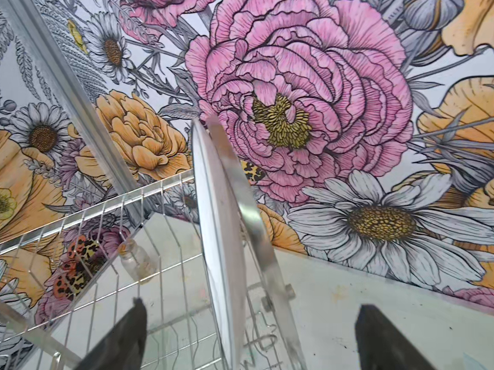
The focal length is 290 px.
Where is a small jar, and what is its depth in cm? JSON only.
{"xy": [135, 260], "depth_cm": 58.5}
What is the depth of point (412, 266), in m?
0.496
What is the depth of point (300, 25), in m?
0.350
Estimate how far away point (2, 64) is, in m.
0.519
